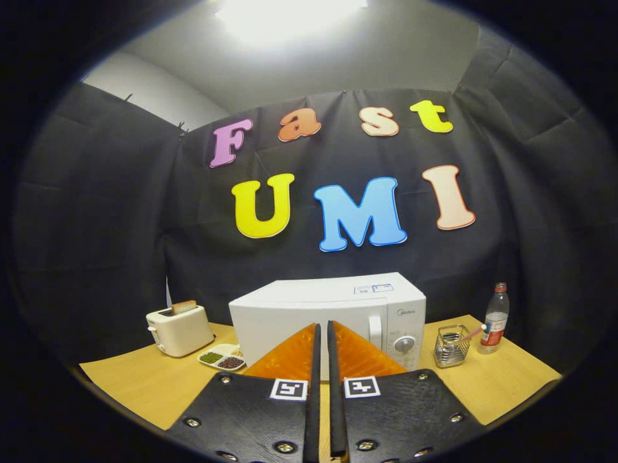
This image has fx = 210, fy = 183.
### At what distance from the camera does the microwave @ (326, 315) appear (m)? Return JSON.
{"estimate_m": 0.352}

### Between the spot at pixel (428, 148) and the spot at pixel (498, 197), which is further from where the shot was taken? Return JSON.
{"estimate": "spot at pixel (428, 148)"}

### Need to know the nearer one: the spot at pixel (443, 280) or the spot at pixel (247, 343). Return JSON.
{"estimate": "spot at pixel (247, 343)"}

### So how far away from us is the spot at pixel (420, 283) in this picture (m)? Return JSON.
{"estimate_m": 0.667}

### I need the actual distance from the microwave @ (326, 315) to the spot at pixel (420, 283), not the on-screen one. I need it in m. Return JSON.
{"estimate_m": 0.491}

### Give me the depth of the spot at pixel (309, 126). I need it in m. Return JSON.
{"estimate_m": 0.952}

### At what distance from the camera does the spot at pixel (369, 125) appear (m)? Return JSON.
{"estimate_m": 0.854}

